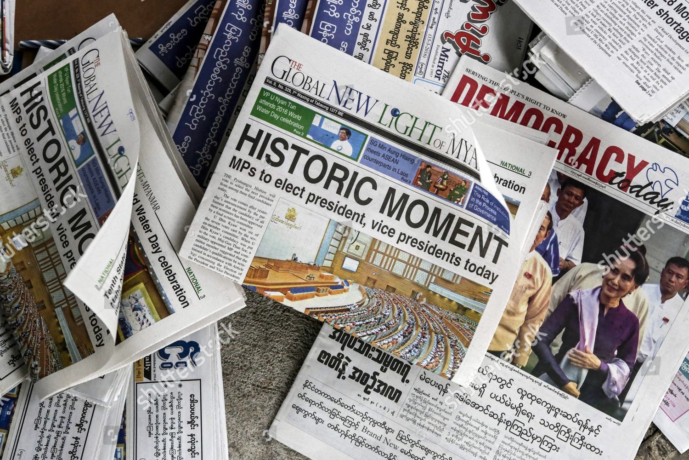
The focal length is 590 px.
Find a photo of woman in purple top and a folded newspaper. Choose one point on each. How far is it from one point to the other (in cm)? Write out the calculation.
Photo of woman in purple top: at (595, 338), depth: about 57.7 cm
Folded newspaper: at (370, 207), depth: about 54.6 cm
Gap across the image: about 25.3 cm
Depth gap = 57.7 - 54.6 = 3.1 cm
Distance = sqrt(gap across the image^2 + depth gap^2) = sqrt(25.3^2 + 3.1^2) = 25.5 cm
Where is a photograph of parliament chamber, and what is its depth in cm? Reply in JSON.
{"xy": [368, 288], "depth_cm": 55.1}
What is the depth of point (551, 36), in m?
0.534
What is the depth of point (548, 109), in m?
0.572
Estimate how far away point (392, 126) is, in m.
0.548
